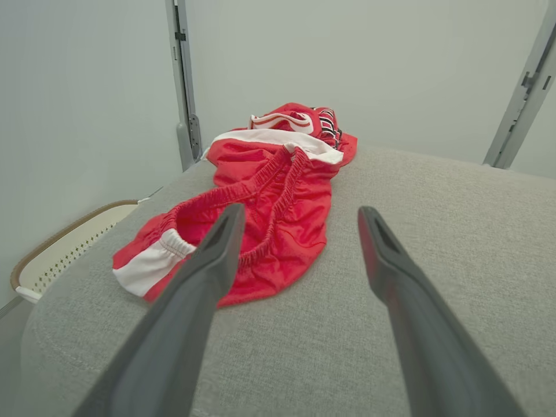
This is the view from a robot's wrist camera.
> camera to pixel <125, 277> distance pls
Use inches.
Approximately 8.9 inches.
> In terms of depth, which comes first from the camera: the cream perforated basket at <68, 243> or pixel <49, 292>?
It's pixel <49, 292>.
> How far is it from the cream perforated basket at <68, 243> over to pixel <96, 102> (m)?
Just about 0.317 metres.
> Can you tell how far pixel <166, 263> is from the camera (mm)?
215 millimetres, roughly.
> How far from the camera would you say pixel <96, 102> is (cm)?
Estimated at 62.3 centimetres.
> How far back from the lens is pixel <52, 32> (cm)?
Pixel <52, 32> sits about 50.5 centimetres away.
